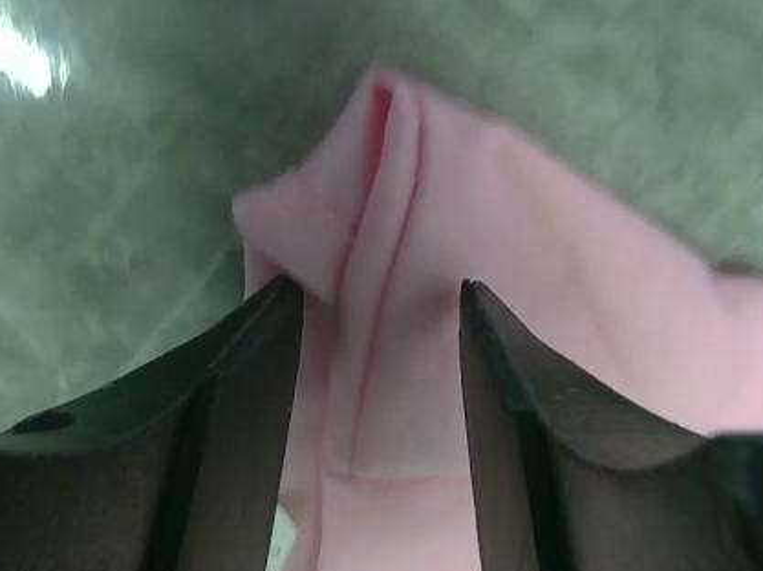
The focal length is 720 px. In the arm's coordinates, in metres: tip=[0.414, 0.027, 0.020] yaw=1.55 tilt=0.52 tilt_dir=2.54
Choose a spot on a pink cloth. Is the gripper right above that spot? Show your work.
Pink cloth: at (423, 194)
Spot straight below the gripper: (371, 278)
Error right in the picture ≈ 0.012 m
Error up in the picture ≈ 0.018 m
Picture right, in the arm's axes = (cos(yaw), sin(yaw)) = (cos(1.55), sin(1.55)) = (0.021, 1.000)
Picture up, in the arm's axes = (-sin(yaw), cos(yaw)) = (-1.000, 0.021)
Move = error right × picture right + error up × picture up = 0.012 × (0.021, 1.000) + 0.018 × (-1.000, 0.021) = (-0.018, 0.012) m
Goal = tip + move = (0.414, 0.027) + (-0.018, 0.012) = (0.396, 0.039) m
Length of the move = √((-0.018)² + 0.012²) = 0.022 m
Lined up (within 0.02 m)? 0.022 ≥ 0.02, so no
